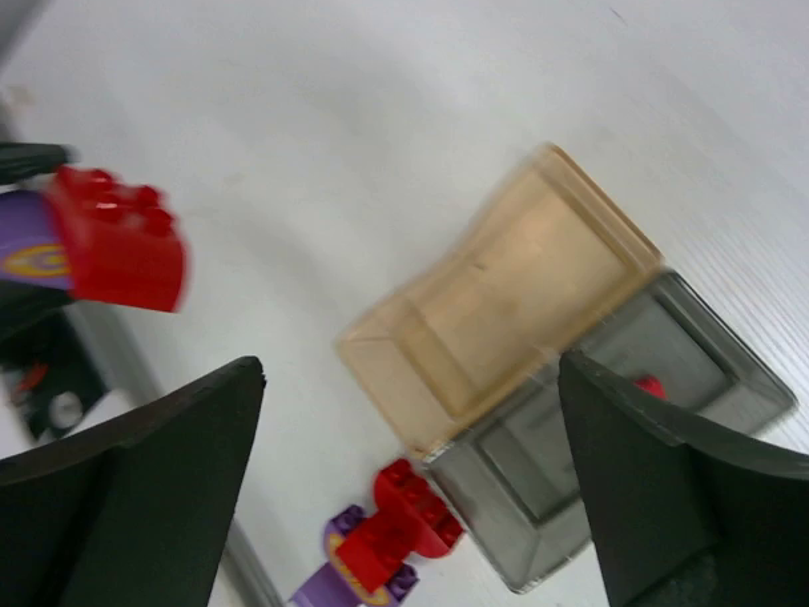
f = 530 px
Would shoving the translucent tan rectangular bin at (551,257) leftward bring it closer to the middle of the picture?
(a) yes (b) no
a

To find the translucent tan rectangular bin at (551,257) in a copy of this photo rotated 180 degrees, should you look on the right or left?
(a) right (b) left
b

